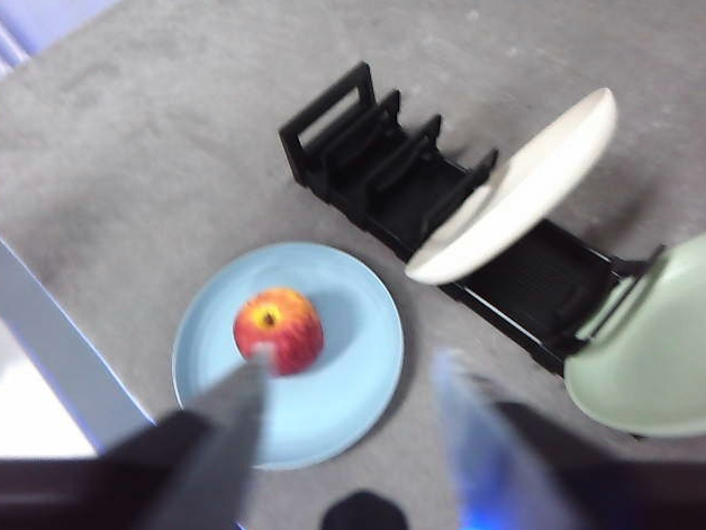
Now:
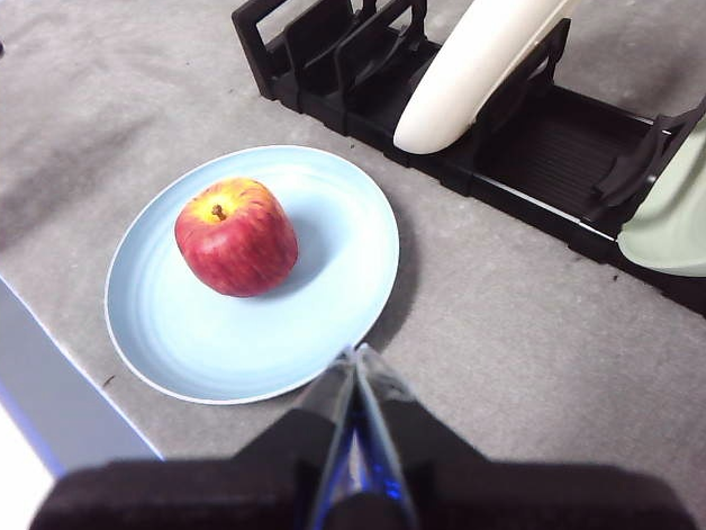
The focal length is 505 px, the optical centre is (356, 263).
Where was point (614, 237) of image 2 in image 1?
[563, 360]
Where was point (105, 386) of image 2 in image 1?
hidden
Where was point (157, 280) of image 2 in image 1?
[210, 350]
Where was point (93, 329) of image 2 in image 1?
[159, 386]
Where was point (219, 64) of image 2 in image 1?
[259, 143]
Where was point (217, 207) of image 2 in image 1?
[268, 316]
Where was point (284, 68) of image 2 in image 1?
[318, 167]
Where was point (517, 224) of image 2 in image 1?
[495, 331]
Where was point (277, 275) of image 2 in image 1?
[307, 364]
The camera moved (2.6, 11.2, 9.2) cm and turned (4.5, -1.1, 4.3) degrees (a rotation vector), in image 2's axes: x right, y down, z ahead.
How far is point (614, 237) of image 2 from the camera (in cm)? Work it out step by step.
Same point in image 1: (563, 360)
Lens distortion: small
Without the rotation = (563, 360) rotated by (-4.5, 1.1, -4.3) degrees = (587, 386)
Disparity in y = 386 − 237 = 149 px
Pixels from centre = 386 − 263 = 123 px
Depth = (focal length × move down − pixels from centre × move ahead) ÷ disparity = (505 × 11.2 − 123 × 9.2) ÷ 149 = (5656 − 1131.6) ÷ 149 = 4524.4 ÷ 149 = 30.4 cm
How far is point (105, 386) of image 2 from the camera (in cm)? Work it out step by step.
Same point in image 1: hidden, so can't triangulate
Depth ≈ 33.1 cm
